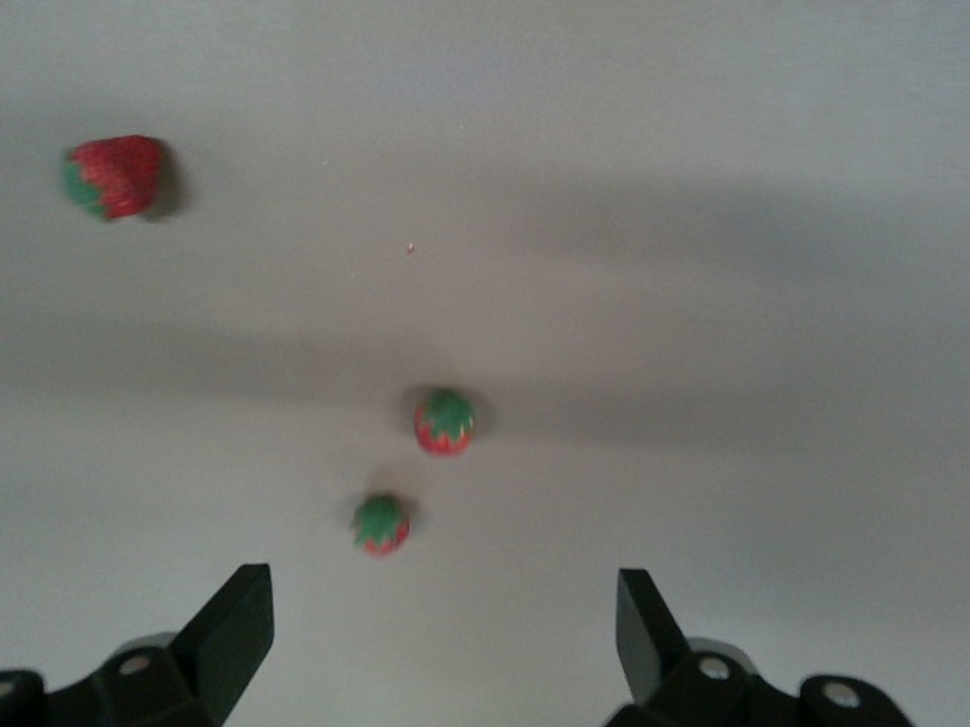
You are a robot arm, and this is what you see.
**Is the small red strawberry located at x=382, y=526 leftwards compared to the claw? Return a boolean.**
true

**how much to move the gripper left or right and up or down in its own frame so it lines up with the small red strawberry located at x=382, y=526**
Go 1.8 inches to the left and 1.8 inches down.

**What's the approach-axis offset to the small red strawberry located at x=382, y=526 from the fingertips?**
That'd be 5.9 inches.

